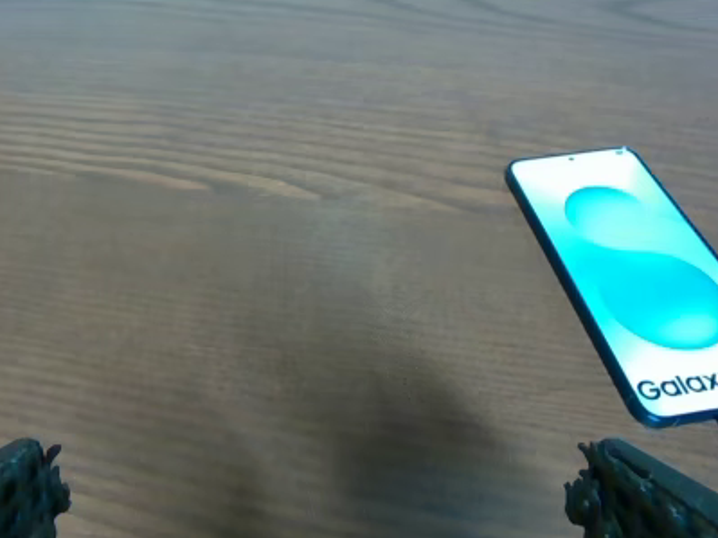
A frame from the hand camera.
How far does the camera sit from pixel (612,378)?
That's 25.2 centimeters.
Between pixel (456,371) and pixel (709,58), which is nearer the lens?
Pixel (456,371) is closer.
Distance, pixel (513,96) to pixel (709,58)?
Roughly 15.5 centimeters.
